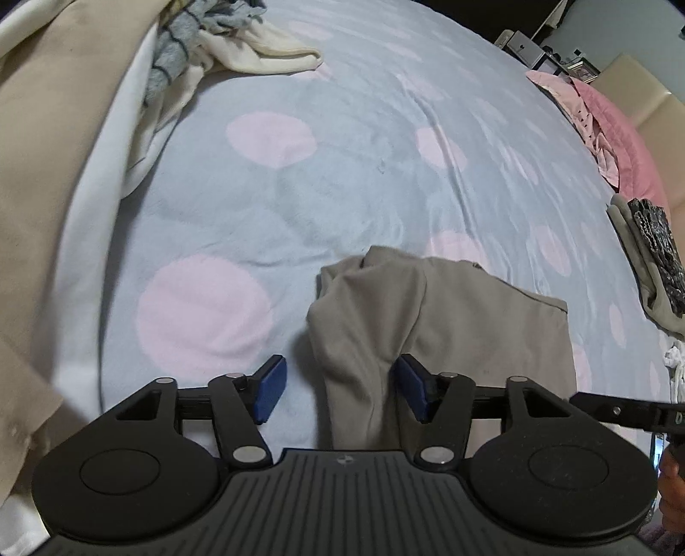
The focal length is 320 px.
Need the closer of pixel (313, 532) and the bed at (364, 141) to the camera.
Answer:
Pixel (313, 532)
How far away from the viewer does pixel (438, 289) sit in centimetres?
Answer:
~18.2 centimetres
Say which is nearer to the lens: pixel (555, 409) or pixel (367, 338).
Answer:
Pixel (555, 409)
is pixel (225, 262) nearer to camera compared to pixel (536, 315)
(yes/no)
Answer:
Yes
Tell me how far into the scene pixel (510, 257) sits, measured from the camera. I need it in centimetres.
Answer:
~26.8 centimetres
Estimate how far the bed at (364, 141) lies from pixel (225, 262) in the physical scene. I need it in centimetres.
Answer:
~16.9 centimetres
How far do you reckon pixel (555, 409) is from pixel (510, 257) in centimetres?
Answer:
~22.6 centimetres
